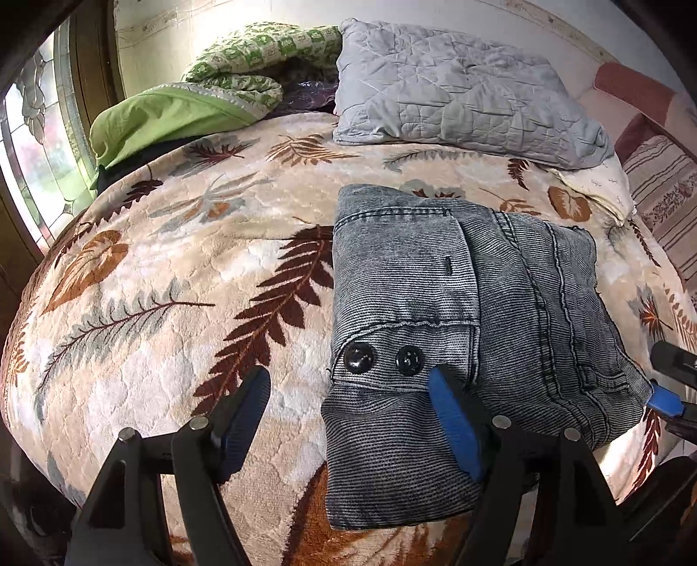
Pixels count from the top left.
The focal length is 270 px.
> Can you tell how far the point at x=144, y=292 is from the camera?
(a) 7.3 inches
(b) 33.2 inches
(c) 15.6 inches
(d) 70.8 inches
a
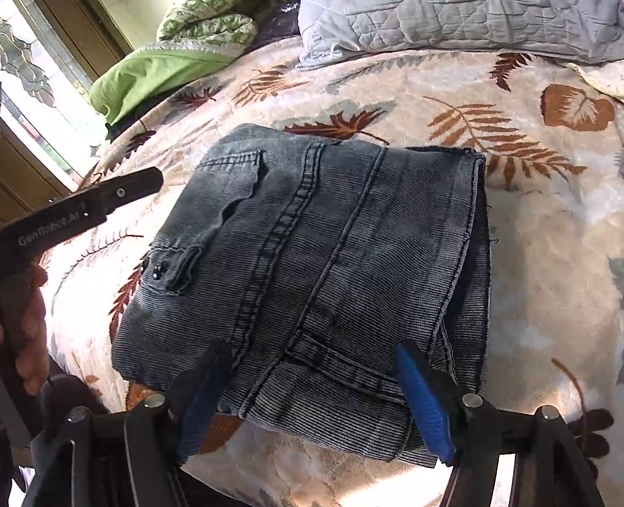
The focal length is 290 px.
> Can you tell how far the point at x=277, y=486 is from the camera?
(a) 5.2 inches
(b) 3.7 inches
a
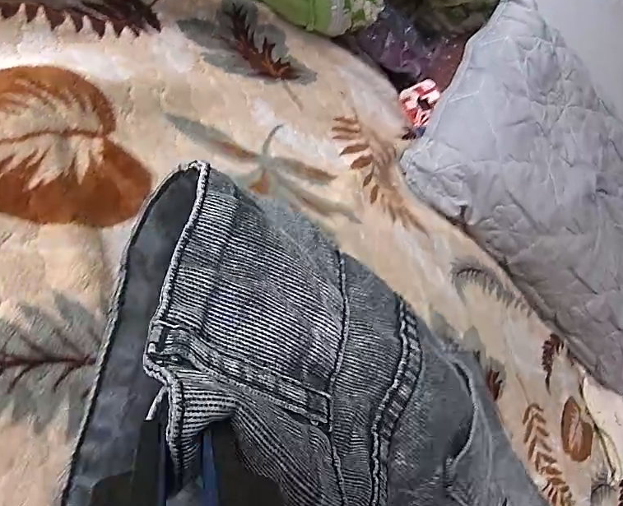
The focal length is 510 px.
> Can you tell how far the point at x=0, y=136 is from the camera?
(a) 5.0 inches
(b) 3.2 inches
(c) 2.1 inches
(d) 7.9 inches
d
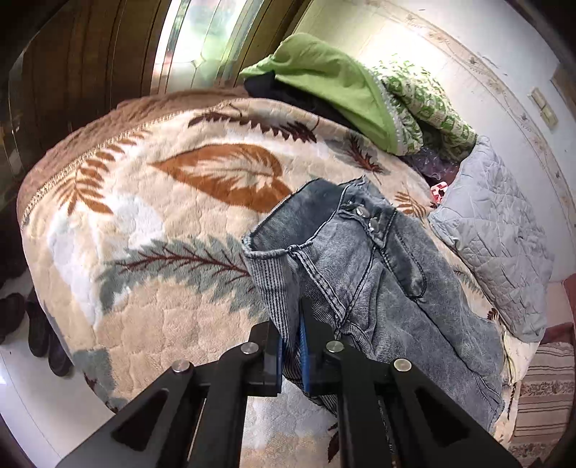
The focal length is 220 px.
> Can you tell how far the point at x=453, y=355 is from the camera?
(a) 8.7 inches
(b) 12.7 inches
a
